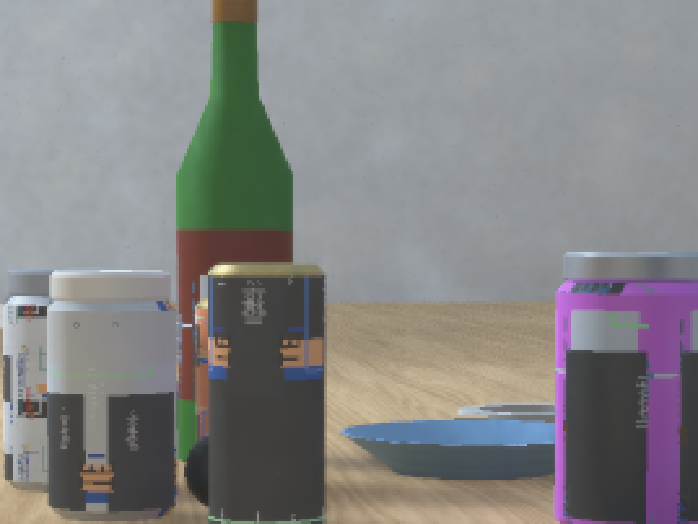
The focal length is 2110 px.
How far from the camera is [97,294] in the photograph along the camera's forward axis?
107.5 centimetres

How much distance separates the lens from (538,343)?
112.25 inches

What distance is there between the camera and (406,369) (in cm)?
230.3

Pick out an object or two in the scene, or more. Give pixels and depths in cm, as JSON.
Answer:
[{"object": "jar", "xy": [112, 395], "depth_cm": 107.3}]

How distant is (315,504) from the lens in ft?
3.09

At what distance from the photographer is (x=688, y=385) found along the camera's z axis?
1.02 meters
